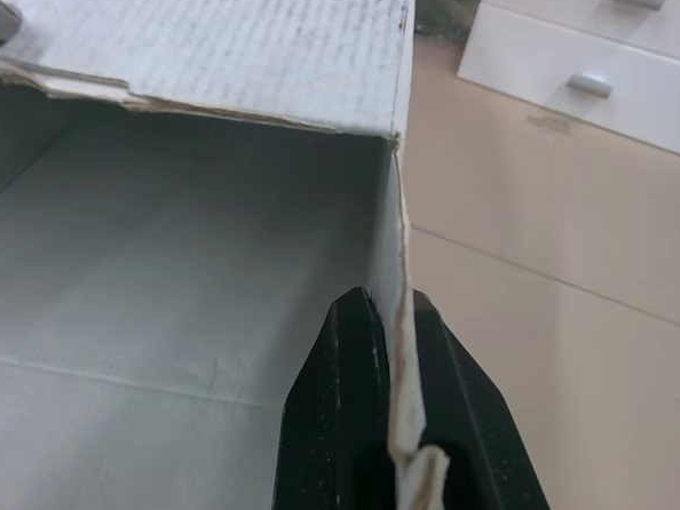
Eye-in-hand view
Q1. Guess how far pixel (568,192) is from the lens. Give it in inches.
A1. Around 9.6 in.

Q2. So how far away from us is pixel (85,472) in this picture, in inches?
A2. Looks like 4.3 in.

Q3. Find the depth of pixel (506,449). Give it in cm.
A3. It's 6.2 cm away.

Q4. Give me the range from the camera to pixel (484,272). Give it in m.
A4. I'd estimate 0.189 m.

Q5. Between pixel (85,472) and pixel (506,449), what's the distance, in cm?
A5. Straight line: 10.1 cm.

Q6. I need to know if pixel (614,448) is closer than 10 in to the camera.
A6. yep

